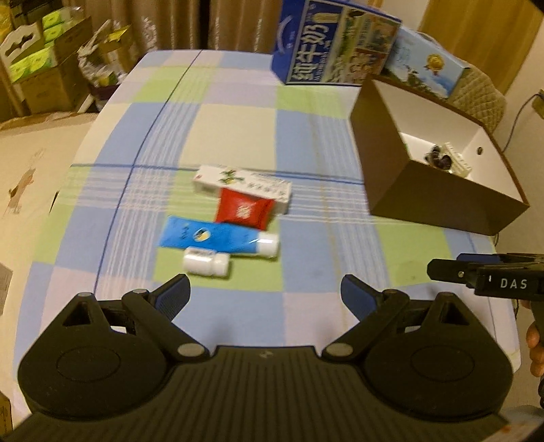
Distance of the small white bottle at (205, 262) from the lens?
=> roughly 10.1in
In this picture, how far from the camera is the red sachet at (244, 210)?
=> roughly 11.9in
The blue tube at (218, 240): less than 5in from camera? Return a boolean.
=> false
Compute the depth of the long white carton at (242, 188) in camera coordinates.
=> roughly 12.5in
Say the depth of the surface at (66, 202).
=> roughly 11.4in
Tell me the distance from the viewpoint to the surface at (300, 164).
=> roughly 15.3in
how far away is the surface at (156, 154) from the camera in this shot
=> roughly 14.2in
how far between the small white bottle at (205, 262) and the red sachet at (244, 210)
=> roughly 3.2in
